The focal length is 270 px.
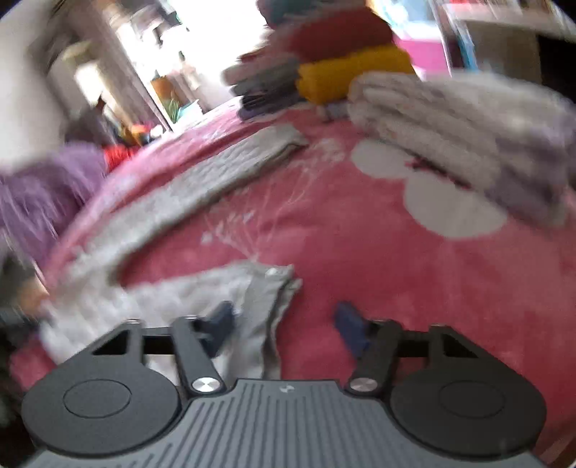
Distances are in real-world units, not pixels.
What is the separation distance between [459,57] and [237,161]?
141.8 cm

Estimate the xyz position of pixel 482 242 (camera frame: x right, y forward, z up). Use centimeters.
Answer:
(12.3, 13.5, 0.1)

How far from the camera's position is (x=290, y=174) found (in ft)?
0.921

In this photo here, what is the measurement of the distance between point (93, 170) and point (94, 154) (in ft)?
0.250

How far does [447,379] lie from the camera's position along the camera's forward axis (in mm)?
53

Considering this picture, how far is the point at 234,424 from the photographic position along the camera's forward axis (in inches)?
1.73

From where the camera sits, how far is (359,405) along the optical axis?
0.162 ft

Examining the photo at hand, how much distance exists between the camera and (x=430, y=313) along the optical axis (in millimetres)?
122

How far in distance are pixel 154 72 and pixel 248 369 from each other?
3.454 metres

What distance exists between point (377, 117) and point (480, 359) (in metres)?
0.252

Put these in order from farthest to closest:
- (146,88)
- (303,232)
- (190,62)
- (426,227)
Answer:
(190,62), (146,88), (303,232), (426,227)

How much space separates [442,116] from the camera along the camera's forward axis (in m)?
0.177

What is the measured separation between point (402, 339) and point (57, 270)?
74.4cm

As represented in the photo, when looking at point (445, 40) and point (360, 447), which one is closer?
point (360, 447)

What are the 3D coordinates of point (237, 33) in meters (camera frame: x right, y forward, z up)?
(-0.599, 2.464, 2.547)

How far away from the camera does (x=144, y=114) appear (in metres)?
1.907

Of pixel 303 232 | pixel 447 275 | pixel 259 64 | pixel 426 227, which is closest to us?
pixel 447 275

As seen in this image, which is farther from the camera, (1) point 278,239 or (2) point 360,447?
(1) point 278,239

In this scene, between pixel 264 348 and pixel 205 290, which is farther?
pixel 205 290

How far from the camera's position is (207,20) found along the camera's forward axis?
7.443 ft

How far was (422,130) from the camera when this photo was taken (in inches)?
7.93

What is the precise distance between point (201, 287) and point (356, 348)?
0.419 feet

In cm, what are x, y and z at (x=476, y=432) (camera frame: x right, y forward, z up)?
(3.8, 3.3, -3.8)
